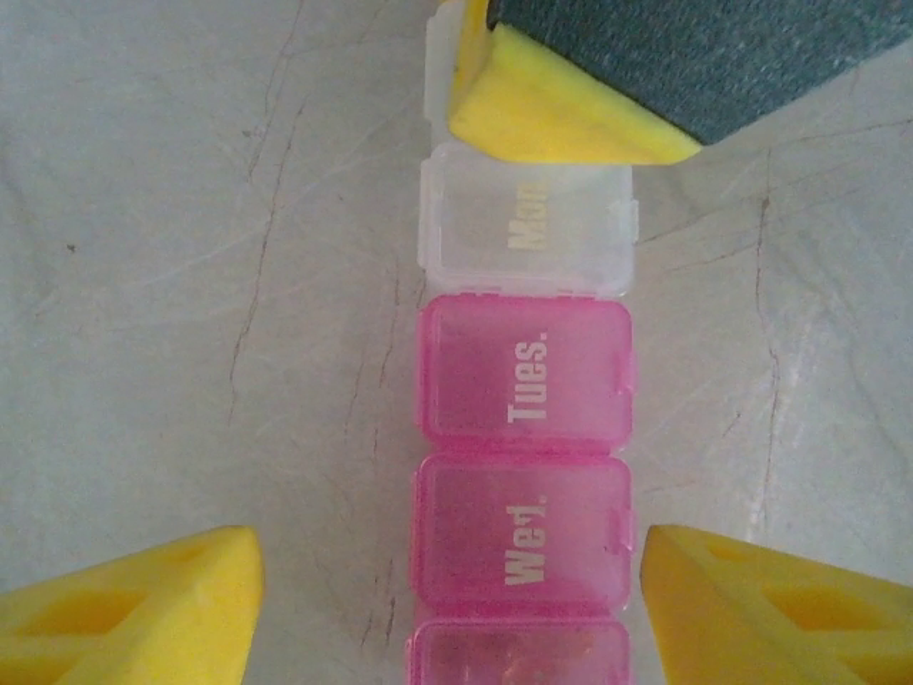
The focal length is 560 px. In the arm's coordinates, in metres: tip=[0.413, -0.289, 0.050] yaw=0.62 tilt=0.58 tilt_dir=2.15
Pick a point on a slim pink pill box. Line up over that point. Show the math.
Slim pink pill box: at (448, 652)
Where the gripper would land: (451, 547)
Gap right in the image ≈ -0.001 m
Gap up in the image ≈ -0.018 m
Image right, in the arm's axes = (cos(yaw), sin(yaw)) = (cos(0.62), sin(0.62)) = (0.814, 0.581)
Image up, in the arm's axes = (-sin(yaw), cos(yaw)) = (-0.581, 0.814)
Move = gap right × image right + gap up × image up = -0.001 × (0.814, 0.581) + (-0.018) × (-0.581, 0.814) = (0.010, -0.015) m
Target = tip + move = (0.413, -0.289) + (0.010, -0.015) = (0.423, -0.304) m
Distance to move = √(0.010² + (-0.015)²) = 0.018 m
Lined up to begin with (within 0.02 m)? 0.018 < 0.02, so yes
